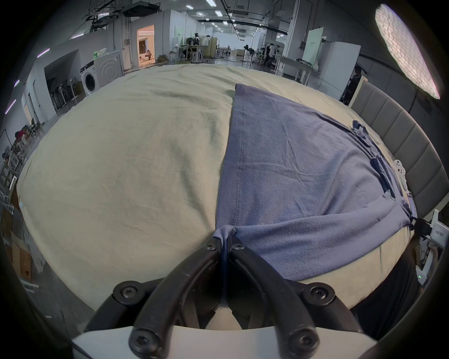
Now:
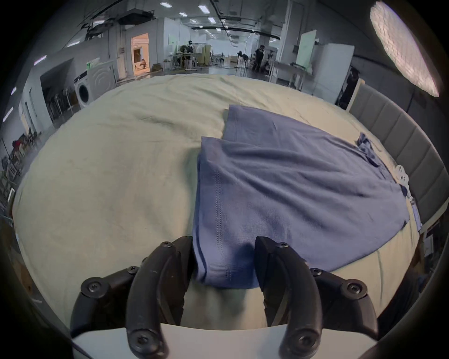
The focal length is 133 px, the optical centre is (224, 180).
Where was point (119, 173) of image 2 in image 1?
[144, 128]
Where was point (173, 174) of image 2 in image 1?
[193, 127]
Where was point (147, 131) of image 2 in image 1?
[167, 102]
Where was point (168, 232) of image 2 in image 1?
[189, 161]
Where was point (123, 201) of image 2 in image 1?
[148, 144]
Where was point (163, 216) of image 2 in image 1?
[185, 151]
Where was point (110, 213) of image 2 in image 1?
[135, 153]
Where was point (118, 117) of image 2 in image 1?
[136, 94]
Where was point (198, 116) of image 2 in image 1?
[211, 94]
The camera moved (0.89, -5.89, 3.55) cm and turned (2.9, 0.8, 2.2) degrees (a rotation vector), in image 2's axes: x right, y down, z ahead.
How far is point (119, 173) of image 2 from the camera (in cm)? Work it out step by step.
Match in image 1: (144, 128)
Lens distortion: too large to triangulate
Depth ~ 14.1 cm
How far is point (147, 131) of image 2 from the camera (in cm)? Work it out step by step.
Match in image 1: (167, 102)
Lens distortion: too large to triangulate
Depth ~ 19.9 cm
